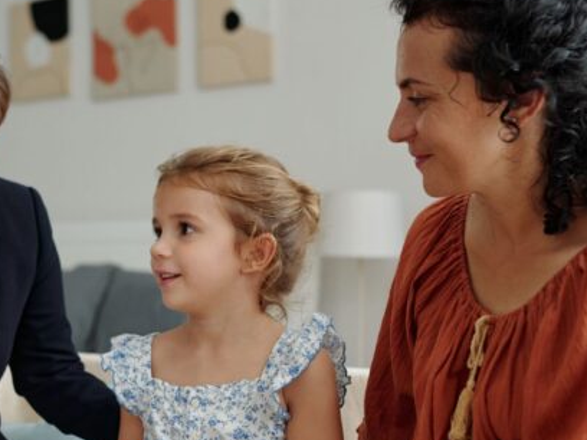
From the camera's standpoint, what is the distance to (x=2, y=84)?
1.54 m

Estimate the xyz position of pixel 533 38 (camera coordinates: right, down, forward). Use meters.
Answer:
(0.26, -0.20, 1.15)

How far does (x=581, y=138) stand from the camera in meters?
1.20

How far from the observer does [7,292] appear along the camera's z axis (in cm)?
165

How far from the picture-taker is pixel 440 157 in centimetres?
125

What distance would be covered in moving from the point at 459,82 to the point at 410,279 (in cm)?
36

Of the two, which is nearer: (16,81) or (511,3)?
(511,3)

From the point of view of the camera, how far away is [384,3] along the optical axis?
4.27m

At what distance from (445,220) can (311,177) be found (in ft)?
9.67

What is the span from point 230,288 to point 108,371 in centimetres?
24

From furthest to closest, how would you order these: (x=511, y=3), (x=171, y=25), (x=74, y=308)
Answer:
(x=171, y=25) > (x=74, y=308) > (x=511, y=3)

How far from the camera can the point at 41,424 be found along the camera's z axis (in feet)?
6.78

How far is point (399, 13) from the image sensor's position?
1345 millimetres

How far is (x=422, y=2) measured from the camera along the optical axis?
124cm

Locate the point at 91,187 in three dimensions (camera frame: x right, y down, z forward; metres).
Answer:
(-1.00, -0.16, 5.03)

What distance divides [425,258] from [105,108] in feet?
12.3

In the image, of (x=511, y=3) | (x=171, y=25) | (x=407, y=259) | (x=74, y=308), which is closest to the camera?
(x=511, y=3)

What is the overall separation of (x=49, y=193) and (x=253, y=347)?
3788mm

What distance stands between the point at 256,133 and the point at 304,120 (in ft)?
0.79

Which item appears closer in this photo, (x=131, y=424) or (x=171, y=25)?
(x=131, y=424)

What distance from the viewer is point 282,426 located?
1.54 m

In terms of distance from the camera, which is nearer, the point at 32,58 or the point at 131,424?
the point at 131,424

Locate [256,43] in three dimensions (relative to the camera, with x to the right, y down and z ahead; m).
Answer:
(-0.16, -0.78, 4.56)
